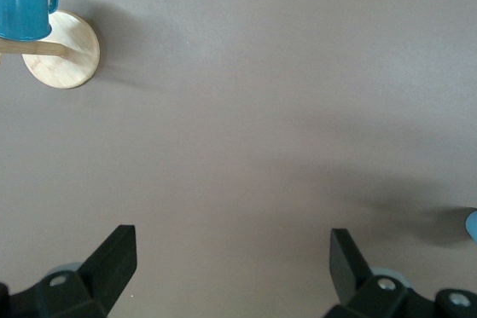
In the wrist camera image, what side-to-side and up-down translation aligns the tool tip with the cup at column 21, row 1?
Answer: left by 28.1 cm; up by 19.1 cm
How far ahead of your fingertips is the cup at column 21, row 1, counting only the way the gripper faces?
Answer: 26.2 cm
